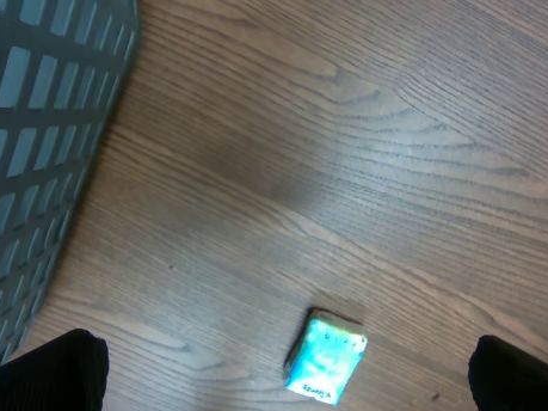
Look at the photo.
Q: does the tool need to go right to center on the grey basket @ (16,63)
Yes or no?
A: no
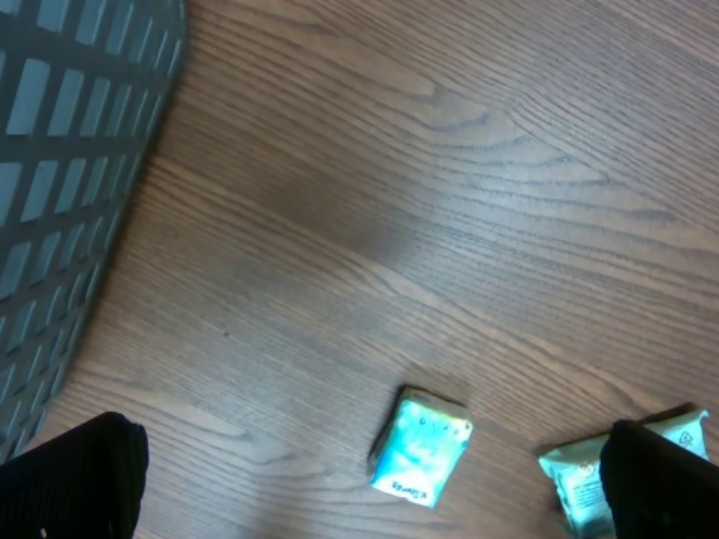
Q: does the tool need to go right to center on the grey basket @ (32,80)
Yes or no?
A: no
